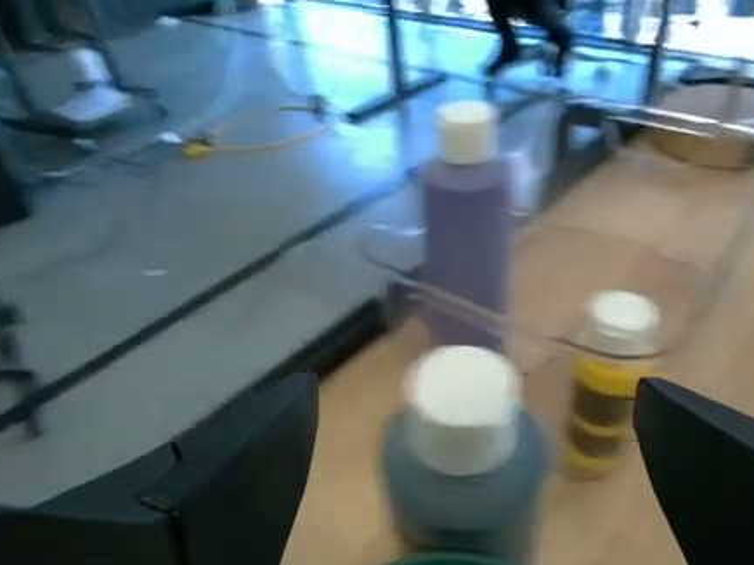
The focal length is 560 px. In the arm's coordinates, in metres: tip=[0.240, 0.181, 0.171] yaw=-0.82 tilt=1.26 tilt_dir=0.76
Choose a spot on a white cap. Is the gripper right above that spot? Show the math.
White cap: pixel (461, 380)
Spot straight below the gripper: (469, 554)
Error right in the image ≈ -0.001 m
Error up in the image ≈ 0.027 m
Image right, in the arm's axes = (cos(yaw), sin(yaw)) = (cos(-0.82), sin(-0.82)) = (0.682, -0.731)
Image up, in the arm's axes = (-sin(yaw), cos(yaw)) = (0.731, 0.682)
Move = error right × image right + error up × image up = -0.001 × (0.682, -0.731) + 0.027 × (0.731, 0.682) = (0.019, 0.019) m
Target = tip + move = (0.240, 0.181) + (0.019, 0.019) = (0.259, 0.200) m
Distance to move = √(0.019² + 0.019²) = 0.027 m
Lined up (within 0.02 m)? 0.027 ≥ 0.02, so no
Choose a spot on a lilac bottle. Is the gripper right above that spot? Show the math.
Lilac bottle: pixel (465, 175)
Spot straight below the gripper: (469, 554)
Error right in the image ≈ 0.010 m
Error up in the image ≈ 0.178 m
Image right, in the arm's axes = (cos(yaw), sin(yaw)) = (cos(-0.82), sin(-0.82)) = (0.682, -0.731)
Image up, in the arm's axes = (-sin(yaw), cos(yaw)) = (0.731, 0.682)
Move = error right × image right + error up × image up = 0.010 × (0.682, -0.731) + 0.178 × (0.731, 0.682) = (0.137, 0.114) m
Target = tip + move = (0.240, 0.181) + (0.137, 0.114) = (0.377, 0.295) m
Distance to move = √(0.137² + 0.114²) = 0.178 m
Lined up (within 0.02 m)? 0.178 ≥ 0.02, so no
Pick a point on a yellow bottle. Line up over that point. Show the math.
Yellow bottle: pixel (623, 314)
Spot straight below the gripper: (469, 554)
Error right in the image ≈ 0.075 m
Error up in the image ≈ 0.116 m
Image right, in the arm's axes = (cos(yaw), sin(yaw)) = (cos(-0.82), sin(-0.82)) = (0.682, -0.731)
Image up, in the arm's axes = (-sin(yaw), cos(yaw)) = (0.731, 0.682)
Move = error right × image right + error up × image up = 0.075 × (0.682, -0.731) + 0.116 × (0.731, 0.682) = (0.136, 0.024) m
Target = tip + move = (0.240, 0.181) + (0.136, 0.024) = (0.376, 0.205) m
Distance to move = √(0.136² + 0.024²) = 0.138 m
Lined up before the move (within 0.02 m)? 0.138 ≥ 0.02, so no
